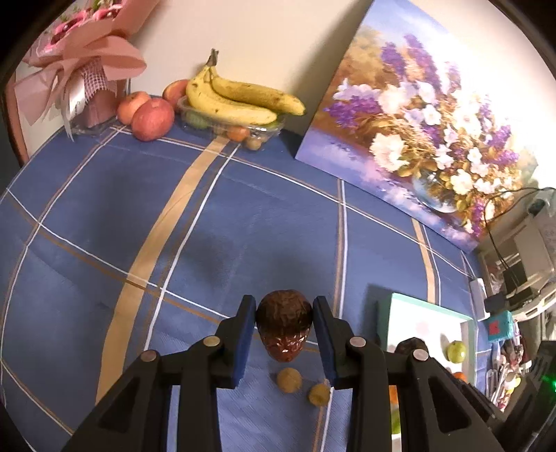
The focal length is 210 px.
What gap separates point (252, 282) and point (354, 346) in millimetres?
168

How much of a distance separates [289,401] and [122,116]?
0.49 m

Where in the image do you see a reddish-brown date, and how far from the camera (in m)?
[284,325], 0.108 m

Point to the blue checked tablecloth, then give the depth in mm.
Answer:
(243, 216), 265 mm

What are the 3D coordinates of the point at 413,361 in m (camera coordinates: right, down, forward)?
(0.050, 0.044, 0.061)

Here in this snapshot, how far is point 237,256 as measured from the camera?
0.24 meters

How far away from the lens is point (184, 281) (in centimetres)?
20.3

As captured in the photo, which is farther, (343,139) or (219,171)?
(343,139)

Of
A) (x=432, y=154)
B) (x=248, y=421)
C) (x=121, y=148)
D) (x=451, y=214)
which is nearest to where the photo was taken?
(x=248, y=421)

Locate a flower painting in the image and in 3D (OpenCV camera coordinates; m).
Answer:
(427,136), at (0.269, -0.199, 0.286)

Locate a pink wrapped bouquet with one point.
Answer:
[83,70]

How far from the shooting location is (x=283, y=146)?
14.73 inches

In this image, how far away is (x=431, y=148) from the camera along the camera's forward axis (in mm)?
299

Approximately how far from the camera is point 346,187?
1.220ft

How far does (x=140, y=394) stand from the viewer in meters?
0.04

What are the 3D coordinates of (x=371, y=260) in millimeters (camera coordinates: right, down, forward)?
(136, 24, 301)

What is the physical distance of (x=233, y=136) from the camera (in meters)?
0.33

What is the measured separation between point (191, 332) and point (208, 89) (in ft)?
1.20

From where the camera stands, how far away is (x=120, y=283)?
0.17 m

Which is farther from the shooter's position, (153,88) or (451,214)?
(451,214)

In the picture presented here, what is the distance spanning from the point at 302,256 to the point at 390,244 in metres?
0.18
